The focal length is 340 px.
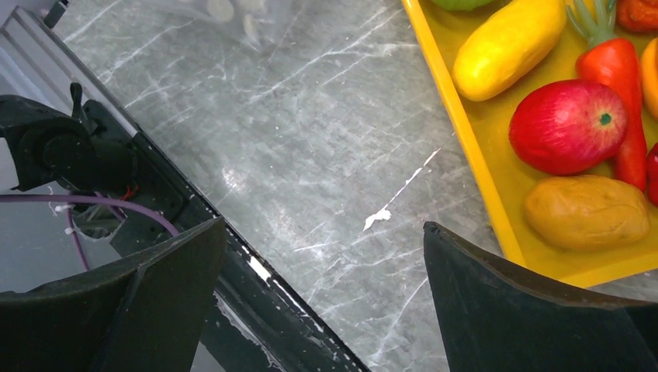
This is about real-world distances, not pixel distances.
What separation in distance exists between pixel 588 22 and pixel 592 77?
4.8cm

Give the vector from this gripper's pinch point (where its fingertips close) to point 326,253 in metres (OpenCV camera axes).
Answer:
(-0.004, 0.055, 0.214)

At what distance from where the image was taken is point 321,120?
37.2 cm

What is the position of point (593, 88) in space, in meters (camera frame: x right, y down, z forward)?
(0.193, -0.072, 0.249)

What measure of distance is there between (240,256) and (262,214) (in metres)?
0.06

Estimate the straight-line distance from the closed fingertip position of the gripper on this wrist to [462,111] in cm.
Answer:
19.0

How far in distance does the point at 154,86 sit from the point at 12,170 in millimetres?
187

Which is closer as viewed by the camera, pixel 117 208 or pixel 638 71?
pixel 638 71

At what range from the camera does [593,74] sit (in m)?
0.28

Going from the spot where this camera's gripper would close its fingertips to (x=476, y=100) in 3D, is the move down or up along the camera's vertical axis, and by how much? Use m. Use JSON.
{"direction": "up", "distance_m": 0.094}

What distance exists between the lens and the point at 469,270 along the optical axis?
3.79 inches

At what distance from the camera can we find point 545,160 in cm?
27.1

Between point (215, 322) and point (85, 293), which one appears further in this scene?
point (215, 322)

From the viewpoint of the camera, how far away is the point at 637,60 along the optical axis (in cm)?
27.7

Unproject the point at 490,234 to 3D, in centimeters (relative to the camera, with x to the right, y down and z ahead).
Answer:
(15.2, 4.9, 32.8)

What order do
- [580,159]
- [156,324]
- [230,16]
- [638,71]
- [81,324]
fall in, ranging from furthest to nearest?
[230,16] > [638,71] > [580,159] > [156,324] > [81,324]

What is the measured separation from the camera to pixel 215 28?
0.41 meters

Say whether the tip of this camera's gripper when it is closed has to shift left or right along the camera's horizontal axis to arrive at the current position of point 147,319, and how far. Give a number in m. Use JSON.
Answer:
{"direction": "left", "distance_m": 0.044}

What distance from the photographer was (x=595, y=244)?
259mm

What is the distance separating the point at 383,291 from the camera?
1.142 ft

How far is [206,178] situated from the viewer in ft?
1.31

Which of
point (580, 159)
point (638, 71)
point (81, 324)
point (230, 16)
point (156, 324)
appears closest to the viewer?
point (81, 324)

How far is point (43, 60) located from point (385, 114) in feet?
1.57

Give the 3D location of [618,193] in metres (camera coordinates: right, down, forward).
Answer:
(0.218, 0.007, 0.256)

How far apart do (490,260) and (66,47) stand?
0.59 m

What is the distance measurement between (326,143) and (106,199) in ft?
0.88

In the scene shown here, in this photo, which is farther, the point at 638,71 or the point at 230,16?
the point at 230,16
